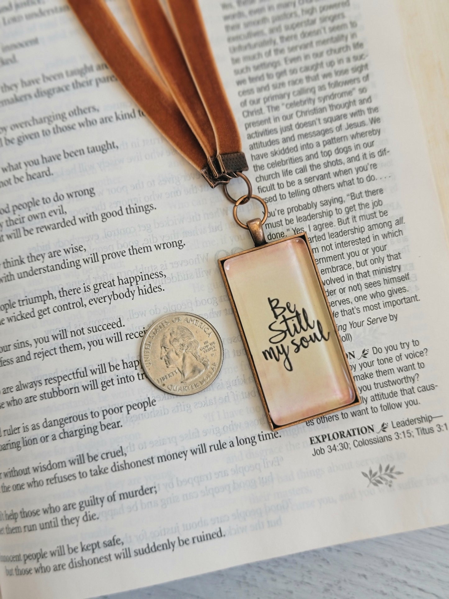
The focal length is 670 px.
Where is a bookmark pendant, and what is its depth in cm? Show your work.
Pixel: (288, 330)
Endpoints: (253, 223), (315, 417)
Size in pixels = √((315 - 253)² + (417 - 223)²) = 204 px
Real size ≈ 5.8 cm
Distance = focal length × real size / size in pixels = 670 × 5.8 / 204 = 19.0 cm
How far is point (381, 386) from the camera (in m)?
0.194
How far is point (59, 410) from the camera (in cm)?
19.4
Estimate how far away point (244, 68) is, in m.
0.199
